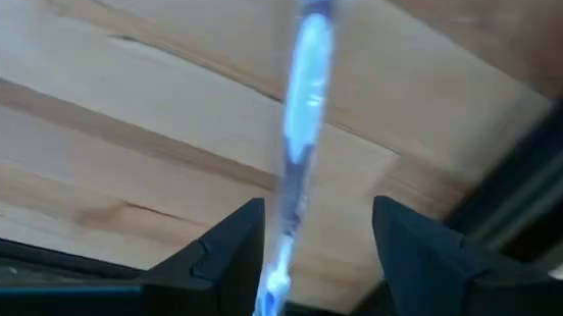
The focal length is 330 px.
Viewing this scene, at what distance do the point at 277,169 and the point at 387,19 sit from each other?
0.076m

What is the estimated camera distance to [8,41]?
0.377 feet

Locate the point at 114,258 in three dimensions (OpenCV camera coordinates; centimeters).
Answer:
(-9.0, 5.4, 18.1)

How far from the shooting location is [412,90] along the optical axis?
5.09 inches

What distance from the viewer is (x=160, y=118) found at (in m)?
0.133

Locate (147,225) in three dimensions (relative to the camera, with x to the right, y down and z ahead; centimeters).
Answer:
(-6.7, 3.4, 16.7)

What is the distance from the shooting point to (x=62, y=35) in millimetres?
114

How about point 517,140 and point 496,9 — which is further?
point 517,140

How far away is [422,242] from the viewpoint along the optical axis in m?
0.073

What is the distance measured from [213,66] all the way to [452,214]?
0.453ft

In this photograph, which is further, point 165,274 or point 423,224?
point 423,224

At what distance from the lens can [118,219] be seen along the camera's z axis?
0.165 m

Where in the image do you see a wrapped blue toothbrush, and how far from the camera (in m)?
(302, 121), 0.133 m

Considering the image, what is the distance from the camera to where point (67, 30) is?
0.371 ft

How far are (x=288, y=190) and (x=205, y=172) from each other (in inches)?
1.53

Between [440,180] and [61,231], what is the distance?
7.42 inches

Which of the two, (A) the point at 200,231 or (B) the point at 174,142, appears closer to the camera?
(B) the point at 174,142

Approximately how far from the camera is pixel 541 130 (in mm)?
138
